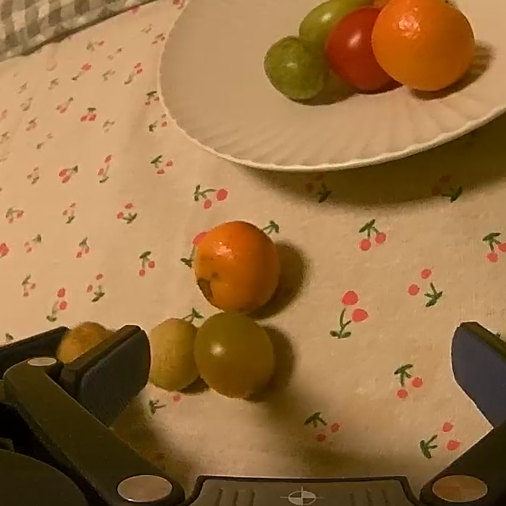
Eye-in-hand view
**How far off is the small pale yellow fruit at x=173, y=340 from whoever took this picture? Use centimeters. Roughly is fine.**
20

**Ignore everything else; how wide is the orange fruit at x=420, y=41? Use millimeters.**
42

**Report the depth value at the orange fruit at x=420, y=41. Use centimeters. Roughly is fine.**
20

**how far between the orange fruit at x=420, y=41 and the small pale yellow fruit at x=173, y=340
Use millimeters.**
148

